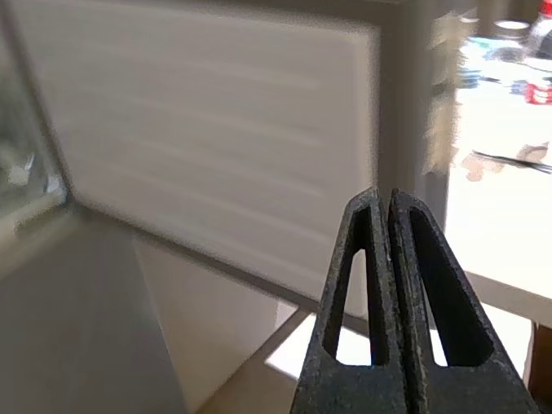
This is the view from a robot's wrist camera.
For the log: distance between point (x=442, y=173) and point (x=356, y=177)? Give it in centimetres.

8.0 cm

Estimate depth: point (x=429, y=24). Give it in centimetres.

37.3 cm

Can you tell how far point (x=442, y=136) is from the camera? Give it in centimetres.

44.9 cm

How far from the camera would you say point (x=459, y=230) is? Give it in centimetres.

63.1 cm

